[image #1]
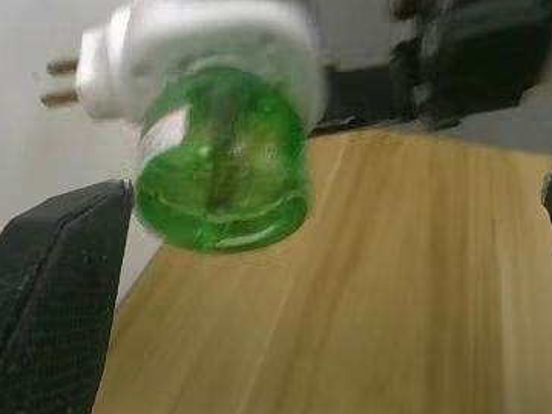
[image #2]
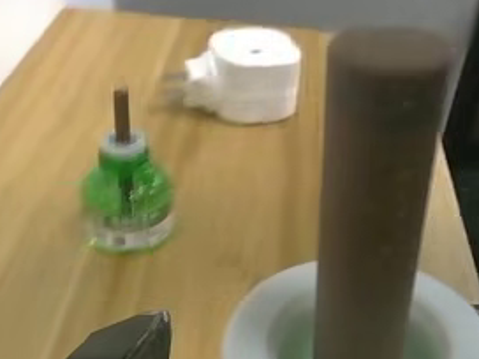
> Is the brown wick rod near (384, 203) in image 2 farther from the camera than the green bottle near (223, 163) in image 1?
No
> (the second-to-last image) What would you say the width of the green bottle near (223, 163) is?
Approximately 34 millimetres
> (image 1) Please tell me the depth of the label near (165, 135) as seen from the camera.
Approximately 121 millimetres
